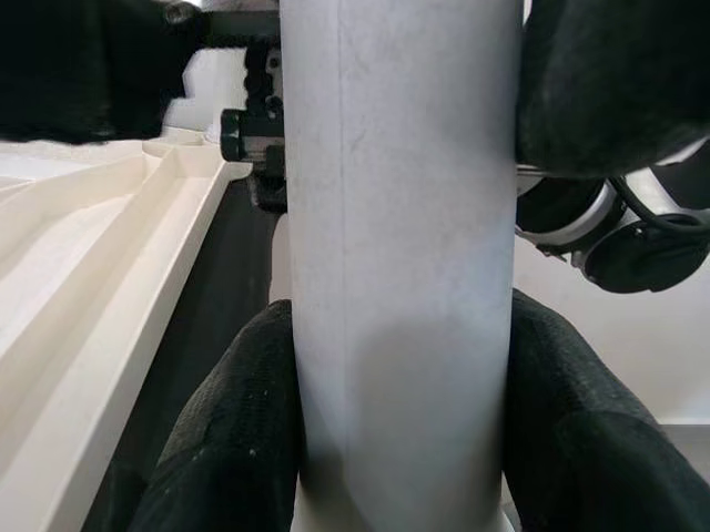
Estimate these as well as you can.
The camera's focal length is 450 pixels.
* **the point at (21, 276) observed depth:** 33 centimetres
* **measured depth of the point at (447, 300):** 6 centimetres
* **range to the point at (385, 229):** 6 centimetres
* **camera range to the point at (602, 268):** 27 centimetres
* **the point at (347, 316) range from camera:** 6 centimetres
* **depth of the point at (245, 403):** 6 centimetres
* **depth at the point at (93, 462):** 20 centimetres
